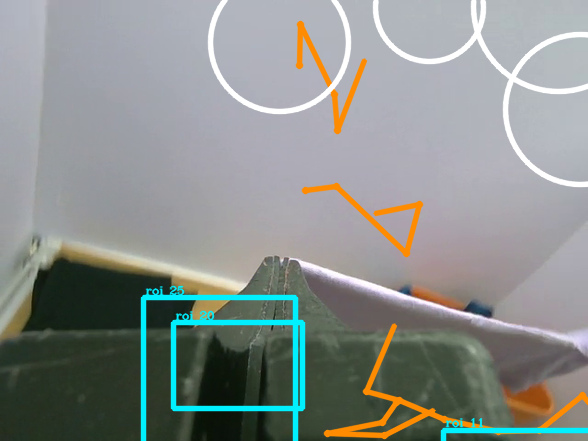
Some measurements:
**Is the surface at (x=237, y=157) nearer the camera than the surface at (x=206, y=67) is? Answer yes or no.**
no

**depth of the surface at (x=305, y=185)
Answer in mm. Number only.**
755

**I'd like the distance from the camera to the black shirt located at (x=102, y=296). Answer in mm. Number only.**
676

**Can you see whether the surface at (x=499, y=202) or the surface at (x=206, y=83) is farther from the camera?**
surface at (x=499, y=202)

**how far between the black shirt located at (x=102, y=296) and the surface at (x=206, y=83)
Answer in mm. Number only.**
439

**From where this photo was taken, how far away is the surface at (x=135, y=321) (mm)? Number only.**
666

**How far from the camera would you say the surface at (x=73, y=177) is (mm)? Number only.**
691

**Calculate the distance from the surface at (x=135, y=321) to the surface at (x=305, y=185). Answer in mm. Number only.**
423

